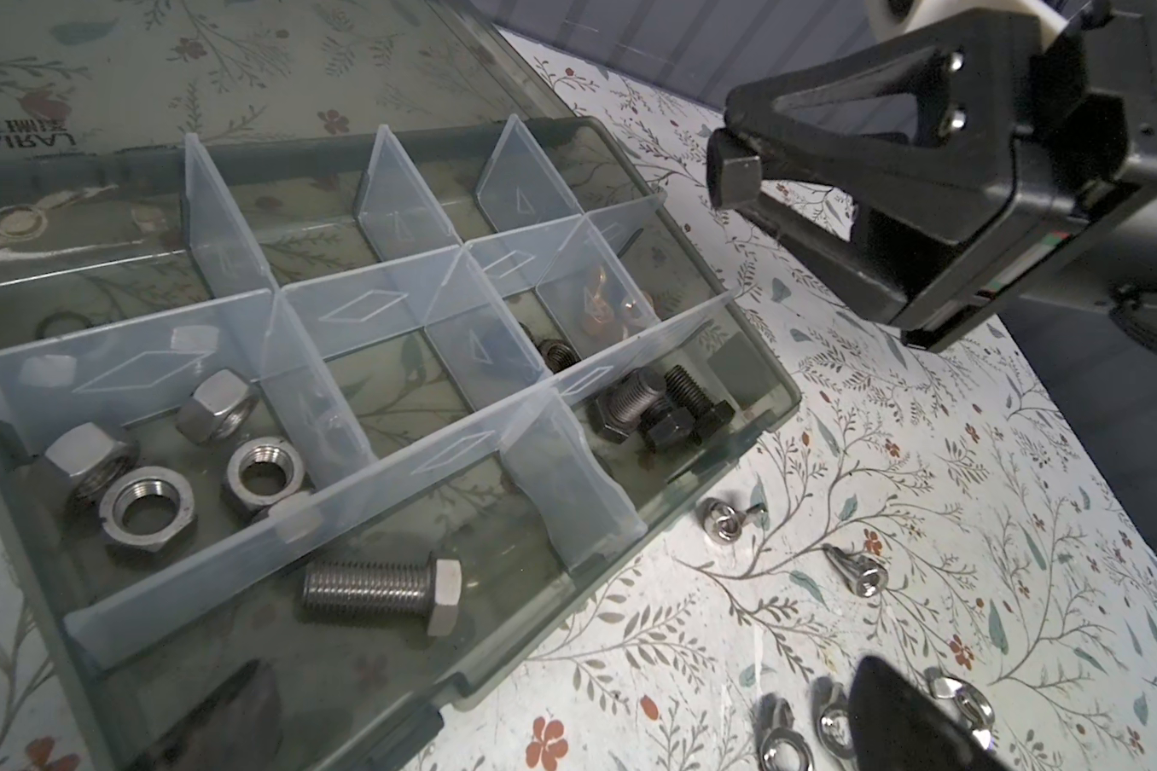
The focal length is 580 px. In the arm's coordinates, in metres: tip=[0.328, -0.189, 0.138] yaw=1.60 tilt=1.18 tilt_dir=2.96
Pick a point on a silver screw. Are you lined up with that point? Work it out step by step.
Silver screw: at (383, 592)
Spot straight below the gripper: (425, 742)
Gap right in the picture ≈ -0.013 m
Gap up in the picture ≈ 0.041 m
Picture right, in the arm's axes = (cos(yaw), sin(yaw)) = (cos(1.60), sin(1.60)) = (-0.029, 1.000)
Picture up, in the arm's axes = (-sin(yaw), cos(yaw)) = (-1.000, -0.029)
Move = gap right × picture right + gap up × picture up = -0.013 × (-0.029, 1.000) + 0.041 × (-1.000, -0.029) = (-0.041, -0.014) m
New position = tip + move = (0.328, -0.189) + (-0.041, -0.014) = (0.287, -0.203) m
Distance to move = √((-0.041)² + (-0.014)²) = 0.043 m
Lined up (within 0.02 m)? 0.043 ≥ 0.02, so no
